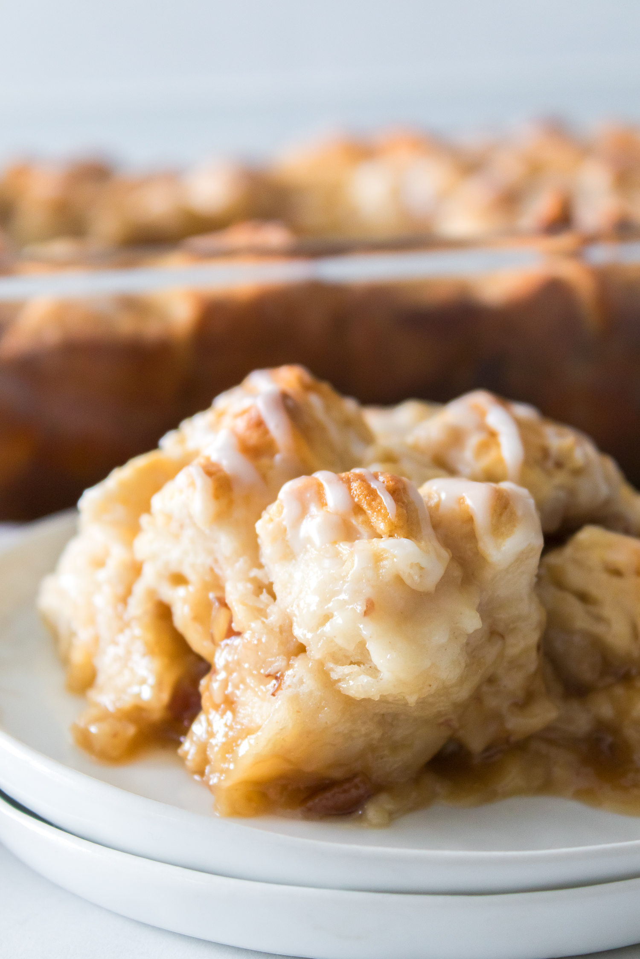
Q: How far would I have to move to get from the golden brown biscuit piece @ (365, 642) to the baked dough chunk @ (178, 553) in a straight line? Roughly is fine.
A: 2 inches
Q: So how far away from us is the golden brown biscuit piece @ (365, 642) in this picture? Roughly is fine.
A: 10 inches
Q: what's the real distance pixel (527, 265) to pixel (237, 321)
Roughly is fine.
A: 3 inches
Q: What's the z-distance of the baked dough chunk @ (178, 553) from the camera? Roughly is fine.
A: 11 inches
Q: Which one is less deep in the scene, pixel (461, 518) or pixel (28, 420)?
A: Pixel (461, 518)
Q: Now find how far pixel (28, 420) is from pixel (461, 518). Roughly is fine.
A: 7 inches
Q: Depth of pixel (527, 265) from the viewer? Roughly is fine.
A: 16 inches
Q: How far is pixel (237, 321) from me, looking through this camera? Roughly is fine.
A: 16 inches
